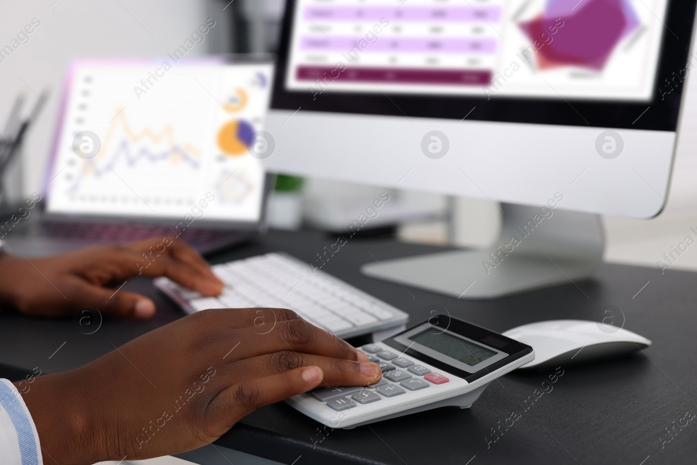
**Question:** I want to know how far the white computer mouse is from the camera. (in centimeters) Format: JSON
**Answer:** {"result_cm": 59.2}

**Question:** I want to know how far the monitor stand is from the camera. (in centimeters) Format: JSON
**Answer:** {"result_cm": 85.1}

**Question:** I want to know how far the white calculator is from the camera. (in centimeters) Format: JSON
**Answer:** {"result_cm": 55.0}

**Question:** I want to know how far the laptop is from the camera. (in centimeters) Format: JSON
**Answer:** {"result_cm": 105.6}

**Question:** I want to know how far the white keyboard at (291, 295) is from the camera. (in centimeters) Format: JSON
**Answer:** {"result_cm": 70.7}

